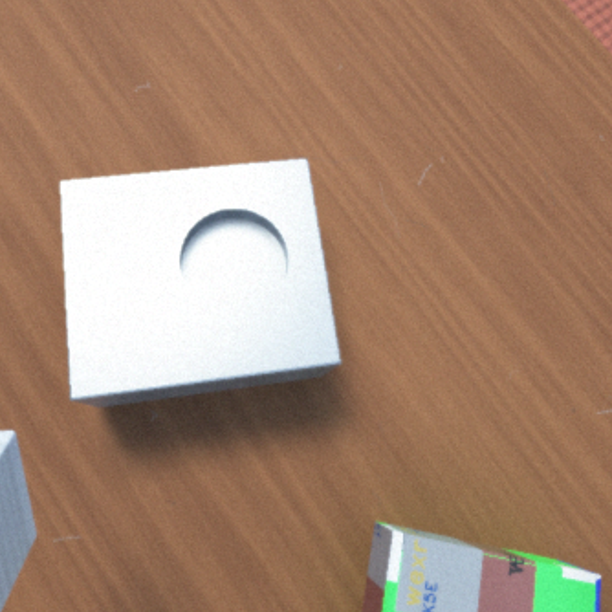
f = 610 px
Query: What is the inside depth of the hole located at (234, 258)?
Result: 0.7 cm
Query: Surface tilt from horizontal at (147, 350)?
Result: 0 deg
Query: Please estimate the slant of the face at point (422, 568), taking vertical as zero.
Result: 90 deg
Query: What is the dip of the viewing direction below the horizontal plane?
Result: 76 deg
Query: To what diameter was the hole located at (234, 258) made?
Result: 2.6 cm
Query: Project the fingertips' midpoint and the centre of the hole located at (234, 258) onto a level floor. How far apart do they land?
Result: 5.1 cm
